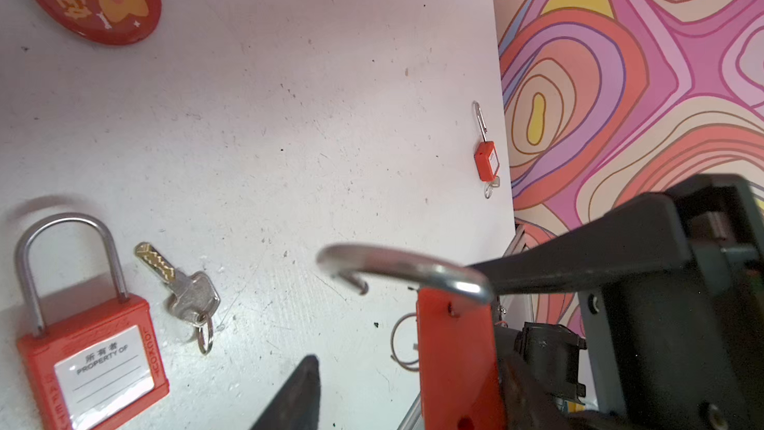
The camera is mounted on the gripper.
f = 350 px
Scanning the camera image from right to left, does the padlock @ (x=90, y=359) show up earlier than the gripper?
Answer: no
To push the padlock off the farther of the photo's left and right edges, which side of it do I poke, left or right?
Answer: left
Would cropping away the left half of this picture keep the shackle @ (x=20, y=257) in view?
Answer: no
